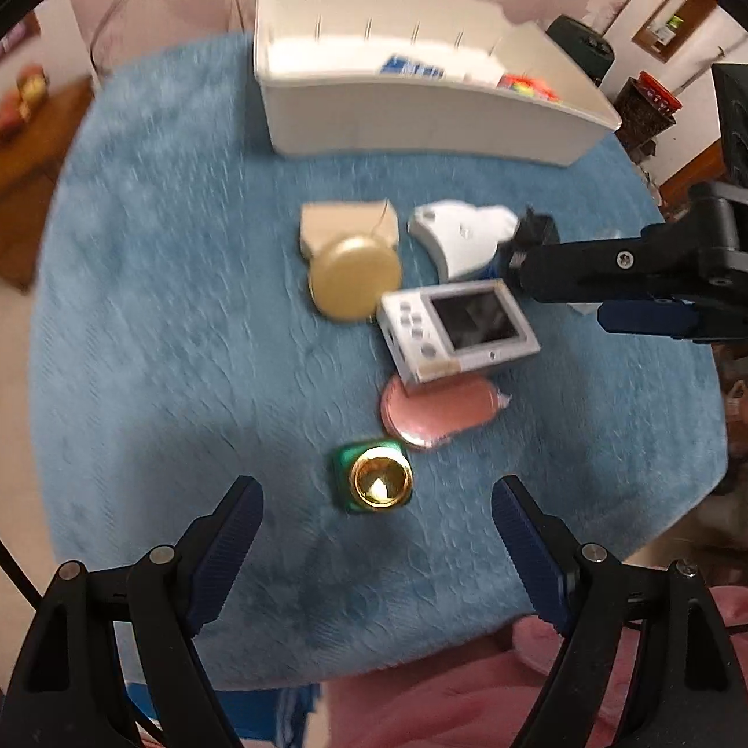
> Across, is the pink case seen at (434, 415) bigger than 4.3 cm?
No.
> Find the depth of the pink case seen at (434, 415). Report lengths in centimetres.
The camera is 18.0 cm from the pink case seen at (434, 415).
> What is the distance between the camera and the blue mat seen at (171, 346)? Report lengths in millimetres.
The blue mat seen at (171, 346) sits about 181 mm away.
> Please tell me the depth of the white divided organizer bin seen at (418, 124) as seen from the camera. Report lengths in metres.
The depth is 0.185 m.
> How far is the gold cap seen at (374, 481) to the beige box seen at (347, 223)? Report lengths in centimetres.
Approximately 14.2 cm.
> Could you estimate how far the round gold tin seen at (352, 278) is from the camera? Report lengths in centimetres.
It's 17.7 cm away.
